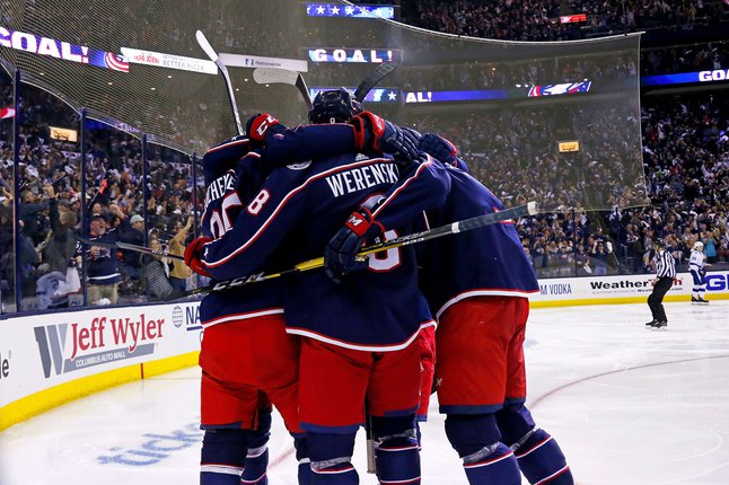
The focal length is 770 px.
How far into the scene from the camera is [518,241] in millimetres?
2046

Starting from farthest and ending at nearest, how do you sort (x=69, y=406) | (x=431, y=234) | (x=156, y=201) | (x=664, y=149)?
(x=664, y=149)
(x=156, y=201)
(x=69, y=406)
(x=431, y=234)

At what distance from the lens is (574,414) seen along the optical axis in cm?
398

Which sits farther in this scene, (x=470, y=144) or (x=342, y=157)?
(x=470, y=144)

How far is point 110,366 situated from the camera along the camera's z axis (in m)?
5.50

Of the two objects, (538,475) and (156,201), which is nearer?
(538,475)

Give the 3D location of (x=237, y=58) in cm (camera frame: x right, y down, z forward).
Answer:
(-98, -143, 594)

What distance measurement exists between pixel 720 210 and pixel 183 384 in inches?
456

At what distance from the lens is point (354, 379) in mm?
1716

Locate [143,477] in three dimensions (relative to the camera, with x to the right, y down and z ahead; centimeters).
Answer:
(-86, 92, 300)

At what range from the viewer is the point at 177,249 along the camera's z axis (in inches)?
258

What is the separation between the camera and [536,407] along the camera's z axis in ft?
13.8

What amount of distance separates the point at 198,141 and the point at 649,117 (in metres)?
18.7

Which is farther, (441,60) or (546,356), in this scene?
(441,60)

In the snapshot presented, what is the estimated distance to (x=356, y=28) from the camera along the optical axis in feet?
28.2

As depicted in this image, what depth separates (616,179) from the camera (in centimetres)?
1054

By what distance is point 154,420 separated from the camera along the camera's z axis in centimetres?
426

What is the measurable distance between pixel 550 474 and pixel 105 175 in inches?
180

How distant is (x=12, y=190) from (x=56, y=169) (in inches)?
49.1

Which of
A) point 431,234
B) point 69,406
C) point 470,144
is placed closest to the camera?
point 431,234

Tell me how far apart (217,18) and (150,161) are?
128cm

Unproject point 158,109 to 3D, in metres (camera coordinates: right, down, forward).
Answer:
(-1.60, -1.03, 5.97)

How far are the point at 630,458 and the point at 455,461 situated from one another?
0.68 meters
